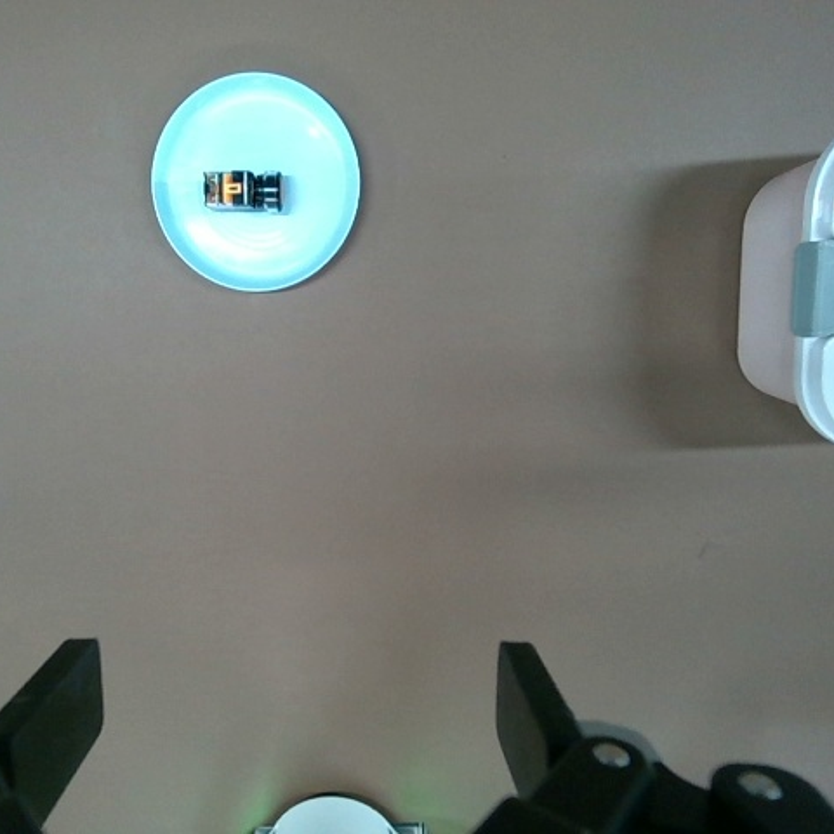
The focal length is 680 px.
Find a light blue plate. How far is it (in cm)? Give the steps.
Pixel: (258, 122)
Edge pixels: (255, 73), (255, 291)
Apparent size = 291 - 73 = 218 px
Physical size ~ 18.5 cm
Depth = focal length * physical size / apparent size = 680 * 18.5 / 218 = 57.7 cm
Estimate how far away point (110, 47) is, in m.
0.59
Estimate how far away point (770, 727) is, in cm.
68.6
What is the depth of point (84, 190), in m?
0.61
